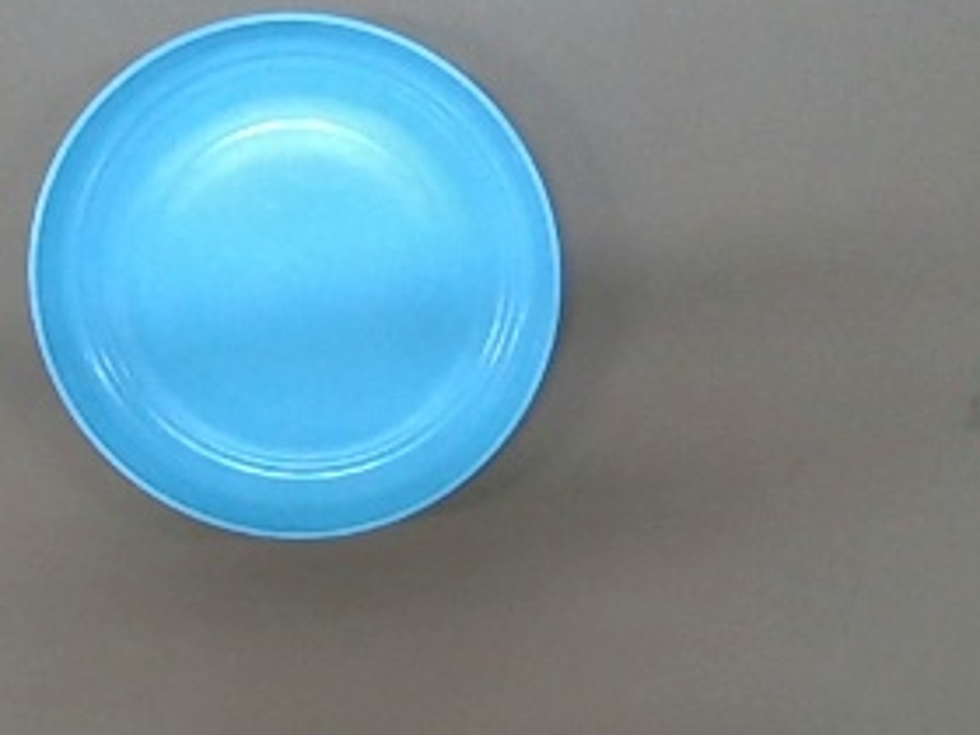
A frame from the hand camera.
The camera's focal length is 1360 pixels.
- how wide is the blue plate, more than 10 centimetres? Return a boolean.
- true
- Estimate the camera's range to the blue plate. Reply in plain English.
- The z-distance from the camera to the blue plate is 51 centimetres.
